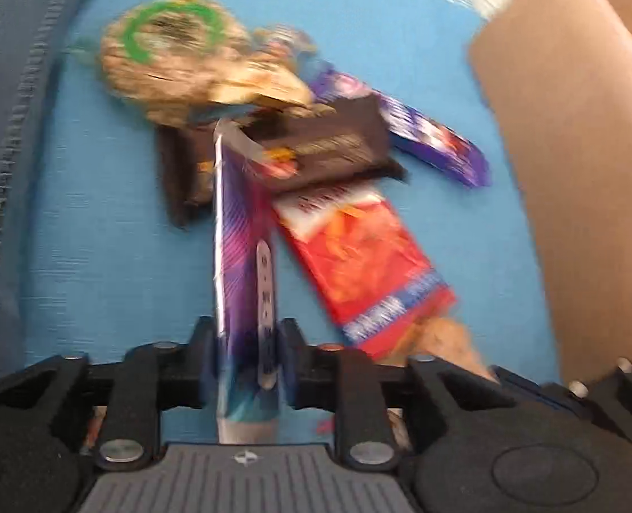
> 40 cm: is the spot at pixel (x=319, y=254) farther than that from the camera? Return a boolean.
False
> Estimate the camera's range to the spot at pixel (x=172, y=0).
The depth is 20.1 cm.
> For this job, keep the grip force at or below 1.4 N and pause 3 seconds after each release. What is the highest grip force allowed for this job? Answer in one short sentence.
The grip force must not go above 1.4 N.
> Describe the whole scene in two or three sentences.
A black two-jaw gripper holds a slim, shiny purple pack upright over a blue fabric surface. Behind it lie a red packet, dark brown wrapped items, a purple wrapper and a clear pack with a green ring on it. A piece of brown cardboard, likely part of a box, stands on the right.
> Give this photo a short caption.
Gripper holding a slim purple pack
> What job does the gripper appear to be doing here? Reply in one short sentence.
It seems to be picking up packaged items from a blue surface, perhaps to put them in the cardboard box.
